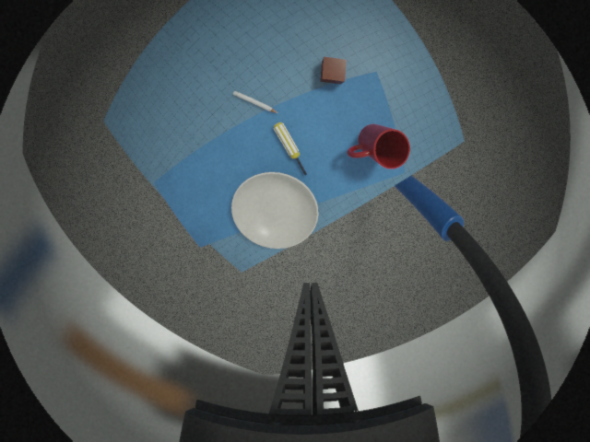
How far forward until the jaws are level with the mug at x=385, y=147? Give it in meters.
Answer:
0.295
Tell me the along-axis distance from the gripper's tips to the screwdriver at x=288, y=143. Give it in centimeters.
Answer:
28.1
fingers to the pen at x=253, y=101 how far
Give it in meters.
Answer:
0.339
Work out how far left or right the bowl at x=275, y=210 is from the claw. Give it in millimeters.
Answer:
left: 65
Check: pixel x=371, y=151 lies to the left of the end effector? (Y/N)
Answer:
N
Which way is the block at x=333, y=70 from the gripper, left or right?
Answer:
right
